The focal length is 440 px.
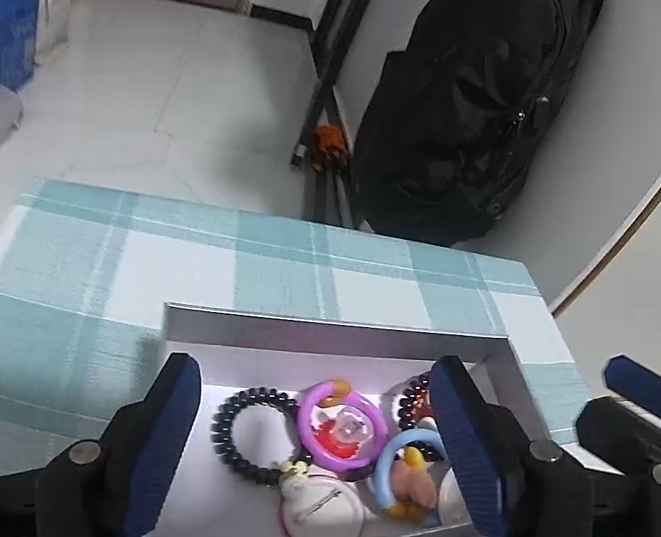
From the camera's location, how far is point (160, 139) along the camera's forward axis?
41.92 inches

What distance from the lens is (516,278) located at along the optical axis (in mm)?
396

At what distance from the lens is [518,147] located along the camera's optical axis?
46.3 cm

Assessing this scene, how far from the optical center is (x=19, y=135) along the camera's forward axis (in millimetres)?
874

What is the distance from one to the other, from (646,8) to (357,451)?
1.718 feet

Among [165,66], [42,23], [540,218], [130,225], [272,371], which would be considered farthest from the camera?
[165,66]

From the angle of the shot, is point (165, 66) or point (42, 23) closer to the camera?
point (42, 23)

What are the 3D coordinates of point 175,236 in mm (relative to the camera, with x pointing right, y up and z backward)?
(-103, 21, -283)

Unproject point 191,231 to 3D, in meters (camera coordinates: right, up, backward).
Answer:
(-0.095, 0.025, -0.292)

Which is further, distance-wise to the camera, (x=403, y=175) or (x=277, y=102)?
(x=277, y=102)

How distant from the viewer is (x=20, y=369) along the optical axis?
178 millimetres

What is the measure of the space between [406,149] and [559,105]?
200 millimetres

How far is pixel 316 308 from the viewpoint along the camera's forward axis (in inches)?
11.32

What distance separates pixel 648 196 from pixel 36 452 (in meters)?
0.52

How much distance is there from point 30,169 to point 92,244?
805 mm

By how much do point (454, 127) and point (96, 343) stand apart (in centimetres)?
42.1

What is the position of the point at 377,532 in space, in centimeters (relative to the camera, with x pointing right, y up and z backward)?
(2.4, -13.0, -19.0)

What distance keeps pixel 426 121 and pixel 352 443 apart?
15.61 inches

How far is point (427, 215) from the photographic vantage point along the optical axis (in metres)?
0.54

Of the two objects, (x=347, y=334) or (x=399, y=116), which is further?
(x=399, y=116)

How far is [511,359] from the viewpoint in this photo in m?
0.23

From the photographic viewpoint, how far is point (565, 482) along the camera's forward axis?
0.07m

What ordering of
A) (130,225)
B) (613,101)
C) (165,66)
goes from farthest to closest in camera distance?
(165,66)
(613,101)
(130,225)
